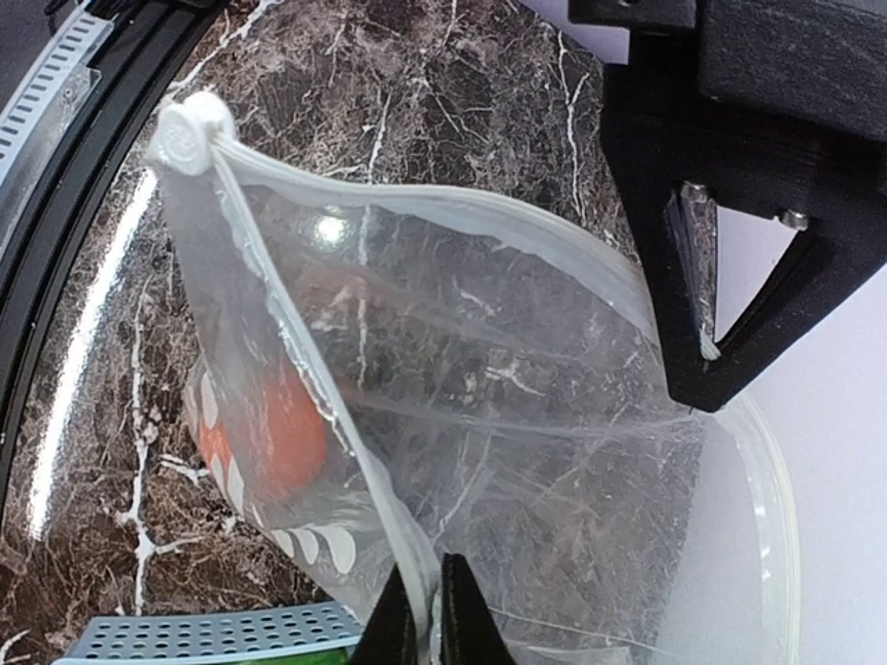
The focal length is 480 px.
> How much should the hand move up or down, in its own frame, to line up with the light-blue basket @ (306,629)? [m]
It's 0.202m down.
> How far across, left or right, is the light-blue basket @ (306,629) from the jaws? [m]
Maybe 0.082m to the left.
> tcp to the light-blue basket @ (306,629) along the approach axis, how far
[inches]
It's 3.6in.
